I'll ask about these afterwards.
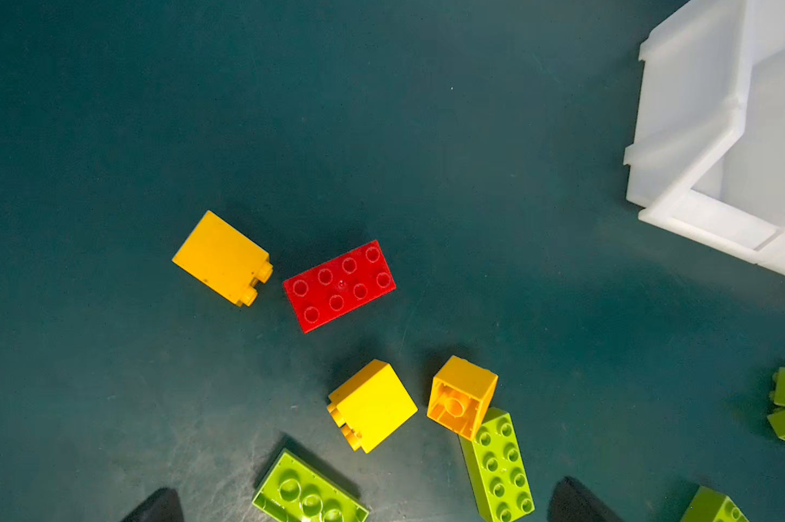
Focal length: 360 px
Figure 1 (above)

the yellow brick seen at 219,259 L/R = left
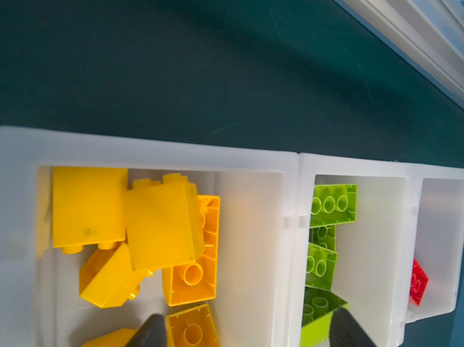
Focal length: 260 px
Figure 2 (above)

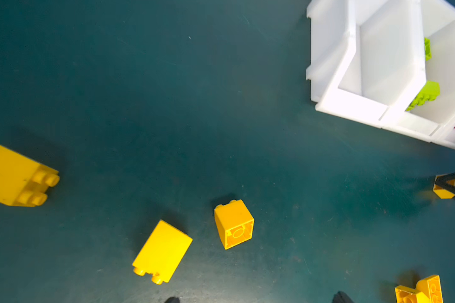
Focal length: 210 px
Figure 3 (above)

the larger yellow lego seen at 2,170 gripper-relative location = 17.0 cm left, then 2.4 cm up, then 6.5 cm forward
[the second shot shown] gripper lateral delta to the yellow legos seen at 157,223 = 4.6 cm left
